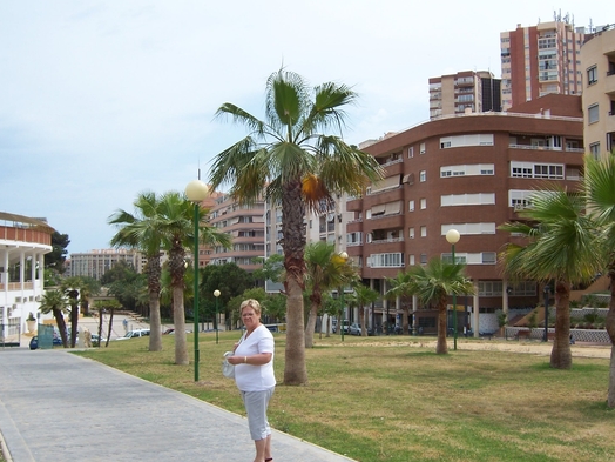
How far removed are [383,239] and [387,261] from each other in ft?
11.0

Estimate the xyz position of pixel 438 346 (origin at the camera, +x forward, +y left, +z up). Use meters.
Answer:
(21.93, -4.07, -3.58)

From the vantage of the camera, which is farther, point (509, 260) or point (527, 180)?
point (527, 180)

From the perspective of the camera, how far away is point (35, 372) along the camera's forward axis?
17.7 meters

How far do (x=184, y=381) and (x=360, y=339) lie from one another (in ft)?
64.9

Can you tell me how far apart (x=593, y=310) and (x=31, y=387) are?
99.1 ft

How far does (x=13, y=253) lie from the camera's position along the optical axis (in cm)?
5605

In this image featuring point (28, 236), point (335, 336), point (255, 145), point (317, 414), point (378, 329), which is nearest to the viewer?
point (317, 414)

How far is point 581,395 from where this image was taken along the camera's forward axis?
1243cm

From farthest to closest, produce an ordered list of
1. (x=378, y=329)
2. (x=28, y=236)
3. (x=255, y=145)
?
(x=378, y=329) → (x=28, y=236) → (x=255, y=145)

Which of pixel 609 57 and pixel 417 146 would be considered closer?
pixel 609 57

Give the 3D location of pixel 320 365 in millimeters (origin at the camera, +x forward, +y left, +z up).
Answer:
(18480, -354, -3508)

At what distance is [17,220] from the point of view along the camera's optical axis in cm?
5079

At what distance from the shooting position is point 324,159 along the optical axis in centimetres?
1481

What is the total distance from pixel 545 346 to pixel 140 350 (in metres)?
15.5

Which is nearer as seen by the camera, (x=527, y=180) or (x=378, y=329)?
(x=527, y=180)

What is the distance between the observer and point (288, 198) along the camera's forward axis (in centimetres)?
1445

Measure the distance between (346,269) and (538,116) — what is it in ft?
104

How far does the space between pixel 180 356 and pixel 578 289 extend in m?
33.1

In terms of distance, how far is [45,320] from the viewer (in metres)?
64.1

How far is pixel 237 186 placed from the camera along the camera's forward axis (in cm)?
1474

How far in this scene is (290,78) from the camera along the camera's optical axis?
14.1 meters

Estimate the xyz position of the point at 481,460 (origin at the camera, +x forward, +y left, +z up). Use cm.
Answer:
(728, -179, -236)
